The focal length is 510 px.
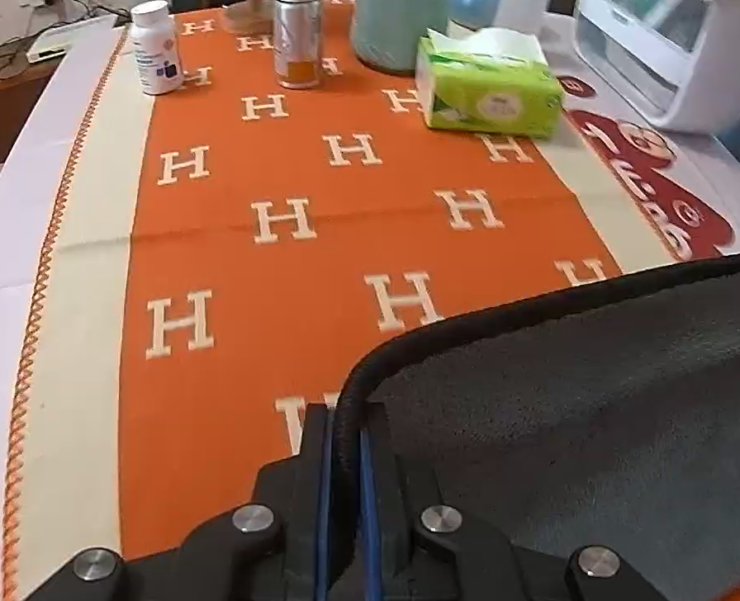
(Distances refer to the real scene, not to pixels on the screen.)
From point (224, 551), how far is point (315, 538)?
0.047ft

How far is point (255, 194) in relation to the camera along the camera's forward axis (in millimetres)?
398

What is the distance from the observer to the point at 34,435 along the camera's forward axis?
253 millimetres

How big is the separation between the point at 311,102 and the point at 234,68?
0.129 meters

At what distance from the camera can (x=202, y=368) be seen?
29.6 cm

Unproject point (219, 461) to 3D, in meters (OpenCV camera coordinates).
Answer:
(-0.082, 0.089, 0.261)

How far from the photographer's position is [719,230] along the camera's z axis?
430 mm

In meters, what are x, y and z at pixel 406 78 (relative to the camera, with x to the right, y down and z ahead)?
(0.045, -0.251, 0.539)

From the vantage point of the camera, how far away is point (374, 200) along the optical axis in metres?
0.401

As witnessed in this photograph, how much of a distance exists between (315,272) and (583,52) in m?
0.575

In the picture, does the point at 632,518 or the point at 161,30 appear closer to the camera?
the point at 632,518

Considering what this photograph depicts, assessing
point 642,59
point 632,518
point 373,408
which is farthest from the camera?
point 642,59

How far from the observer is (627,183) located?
455 mm

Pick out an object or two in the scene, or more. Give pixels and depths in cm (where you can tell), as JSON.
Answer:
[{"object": "metal can", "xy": [298, 35], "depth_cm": 46.6}, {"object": "white pill bottle", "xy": [156, 49], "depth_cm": 45.3}, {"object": "towel", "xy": [610, 418]}, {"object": "orange H-patterned runner", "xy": [305, 196], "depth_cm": 39.9}, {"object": "white appliance", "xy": [685, 22], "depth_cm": 42.8}, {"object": "green tissue pack", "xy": [486, 97], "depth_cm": 44.2}]

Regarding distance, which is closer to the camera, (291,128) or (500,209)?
(500,209)

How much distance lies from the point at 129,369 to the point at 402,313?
18.0cm

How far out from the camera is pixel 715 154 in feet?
1.735

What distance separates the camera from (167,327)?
0.313 m
